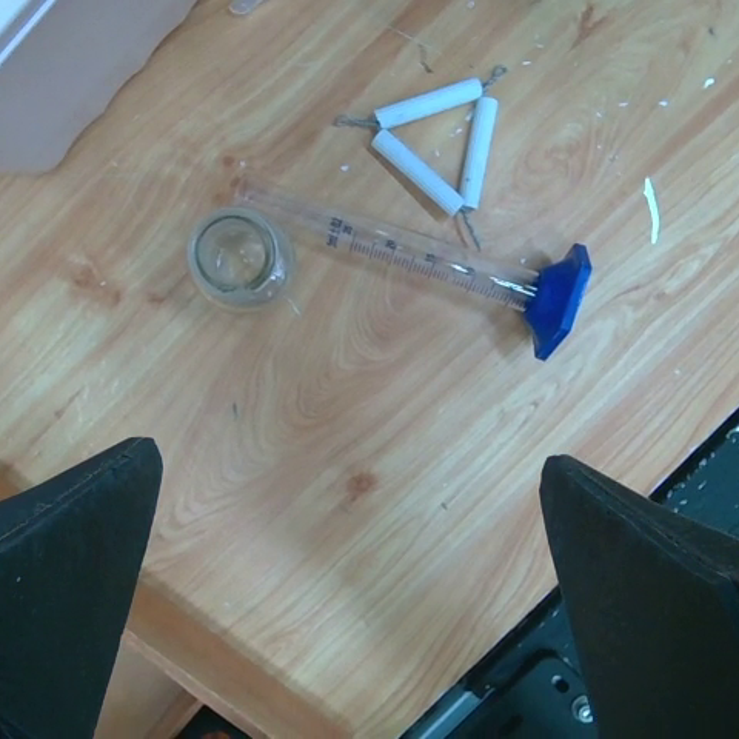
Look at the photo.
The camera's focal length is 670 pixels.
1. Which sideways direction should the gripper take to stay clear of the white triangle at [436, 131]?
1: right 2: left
2
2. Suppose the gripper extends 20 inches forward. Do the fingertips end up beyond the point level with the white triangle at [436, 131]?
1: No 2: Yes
2
